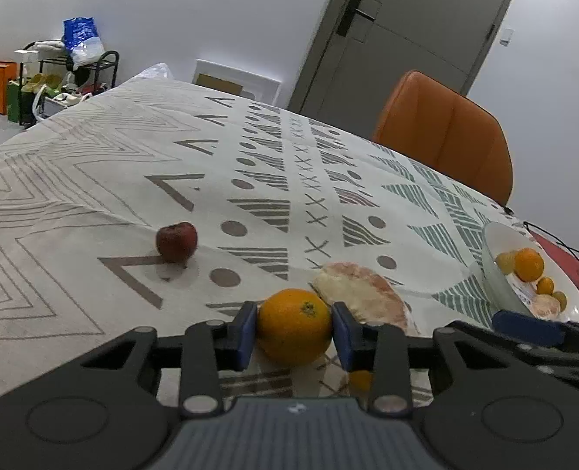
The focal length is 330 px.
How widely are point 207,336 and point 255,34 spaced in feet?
5.482

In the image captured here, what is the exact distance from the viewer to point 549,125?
2.999ft

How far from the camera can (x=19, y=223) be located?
15.1 centimetres

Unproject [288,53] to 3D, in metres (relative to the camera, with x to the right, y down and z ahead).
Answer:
(-0.011, -0.916, 1.455)

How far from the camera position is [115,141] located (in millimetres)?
256

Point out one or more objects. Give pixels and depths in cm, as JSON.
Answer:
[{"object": "tablecloth", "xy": [82, 186], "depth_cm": 19.7}]

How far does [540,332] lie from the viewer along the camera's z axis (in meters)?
0.155

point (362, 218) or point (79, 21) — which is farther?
point (79, 21)

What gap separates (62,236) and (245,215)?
0.131m

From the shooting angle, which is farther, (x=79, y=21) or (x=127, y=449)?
(x=79, y=21)

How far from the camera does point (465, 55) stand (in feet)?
4.536

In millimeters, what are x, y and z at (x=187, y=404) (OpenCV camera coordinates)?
(-22, 36, 59)

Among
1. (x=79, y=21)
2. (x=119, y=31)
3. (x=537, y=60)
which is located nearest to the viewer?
(x=537, y=60)

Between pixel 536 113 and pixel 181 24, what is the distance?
1.728m

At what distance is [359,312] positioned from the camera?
0.190 meters

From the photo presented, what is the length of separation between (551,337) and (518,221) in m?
0.429

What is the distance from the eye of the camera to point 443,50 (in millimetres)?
1380

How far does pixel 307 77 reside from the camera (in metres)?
1.523
